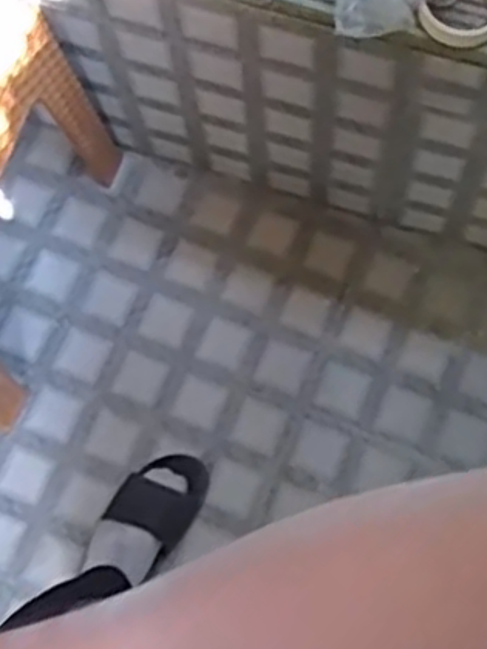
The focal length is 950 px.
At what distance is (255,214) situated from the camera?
5.102 ft

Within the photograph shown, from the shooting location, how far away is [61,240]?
156.9 centimetres

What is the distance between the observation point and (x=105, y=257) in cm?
155.2

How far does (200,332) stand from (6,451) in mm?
345

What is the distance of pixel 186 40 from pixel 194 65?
0.176ft

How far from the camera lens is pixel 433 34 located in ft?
3.35

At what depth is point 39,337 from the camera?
1.53m

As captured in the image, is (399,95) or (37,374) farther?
(37,374)

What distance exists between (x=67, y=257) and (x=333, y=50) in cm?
63.3

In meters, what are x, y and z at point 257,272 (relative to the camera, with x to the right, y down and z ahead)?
(0.023, -0.085, 1.537)

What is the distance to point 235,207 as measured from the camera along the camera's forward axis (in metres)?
1.56

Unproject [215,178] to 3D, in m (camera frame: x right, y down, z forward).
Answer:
(-0.046, -0.246, 1.581)

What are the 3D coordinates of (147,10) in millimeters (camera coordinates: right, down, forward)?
(-118, -390, 1163)

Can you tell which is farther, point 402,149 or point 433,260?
point 433,260

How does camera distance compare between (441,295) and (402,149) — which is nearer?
(402,149)

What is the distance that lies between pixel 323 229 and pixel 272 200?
0.322 feet

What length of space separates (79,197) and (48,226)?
73 millimetres

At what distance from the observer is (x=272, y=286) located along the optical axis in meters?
1.53

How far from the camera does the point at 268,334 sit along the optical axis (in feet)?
4.97

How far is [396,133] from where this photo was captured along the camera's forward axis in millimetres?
1237

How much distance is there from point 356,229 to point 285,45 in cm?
45.8
